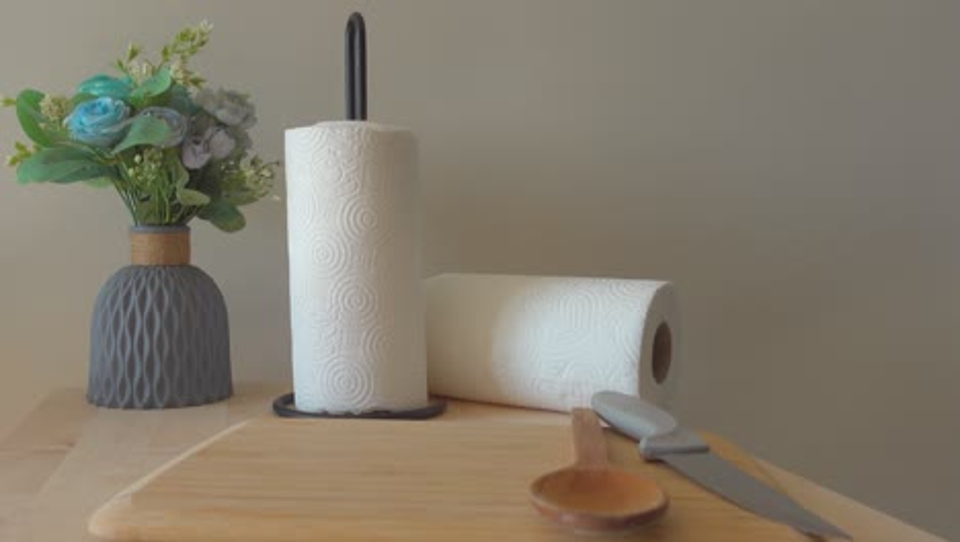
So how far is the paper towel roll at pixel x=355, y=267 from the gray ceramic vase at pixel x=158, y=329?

Taking depth into account, the paper towel roll at pixel x=355, y=267 and the gray ceramic vase at pixel x=158, y=329 are 0.2 m apart.

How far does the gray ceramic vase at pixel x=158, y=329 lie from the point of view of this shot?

Seen from the camera, the gray ceramic vase at pixel x=158, y=329 lies at a depth of 1.3 m.

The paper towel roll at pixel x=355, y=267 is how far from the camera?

The depth of the paper towel roll at pixel x=355, y=267 is 1.2 m.

